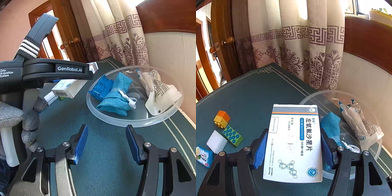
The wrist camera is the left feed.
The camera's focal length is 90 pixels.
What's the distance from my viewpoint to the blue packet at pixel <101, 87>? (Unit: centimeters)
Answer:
21.8 centimeters.
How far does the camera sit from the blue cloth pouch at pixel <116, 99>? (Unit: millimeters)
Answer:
164 millimeters.
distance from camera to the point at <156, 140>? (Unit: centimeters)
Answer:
11.5 centimeters.
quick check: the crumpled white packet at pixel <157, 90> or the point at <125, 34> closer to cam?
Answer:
The crumpled white packet at pixel <157, 90>.
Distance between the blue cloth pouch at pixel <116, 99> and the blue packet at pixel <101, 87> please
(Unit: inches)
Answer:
2.6 inches.
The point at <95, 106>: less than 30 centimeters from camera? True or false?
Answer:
True.
